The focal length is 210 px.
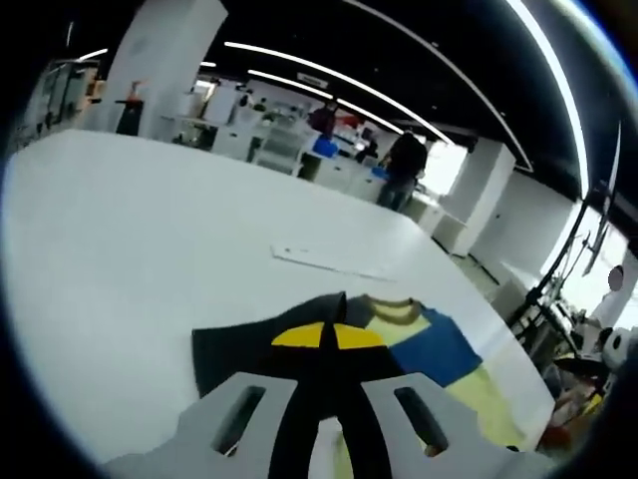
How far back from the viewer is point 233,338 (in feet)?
0.666

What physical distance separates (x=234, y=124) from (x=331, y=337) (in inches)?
92.40

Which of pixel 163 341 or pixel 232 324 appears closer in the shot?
pixel 163 341

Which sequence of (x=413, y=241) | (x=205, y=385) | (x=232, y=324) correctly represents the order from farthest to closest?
(x=413, y=241)
(x=232, y=324)
(x=205, y=385)

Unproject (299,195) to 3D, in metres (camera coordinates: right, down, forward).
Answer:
(-0.098, -0.137, 0.720)

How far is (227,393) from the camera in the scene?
4.7cm

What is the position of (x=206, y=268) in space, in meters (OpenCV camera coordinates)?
(-0.180, 0.051, 0.275)

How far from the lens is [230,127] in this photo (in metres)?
1.789

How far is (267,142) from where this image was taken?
1925 millimetres

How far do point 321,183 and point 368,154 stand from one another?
271.0 centimetres

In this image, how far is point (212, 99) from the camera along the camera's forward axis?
159.0 cm

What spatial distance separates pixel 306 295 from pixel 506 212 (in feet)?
17.461

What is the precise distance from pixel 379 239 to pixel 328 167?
1.722 meters

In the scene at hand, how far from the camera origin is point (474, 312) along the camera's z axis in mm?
472

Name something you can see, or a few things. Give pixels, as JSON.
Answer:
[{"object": "table", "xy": [130, 249]}]

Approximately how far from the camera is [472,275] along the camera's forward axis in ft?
10.485

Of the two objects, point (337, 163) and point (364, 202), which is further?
point (337, 163)

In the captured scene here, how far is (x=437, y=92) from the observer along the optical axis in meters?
2.971
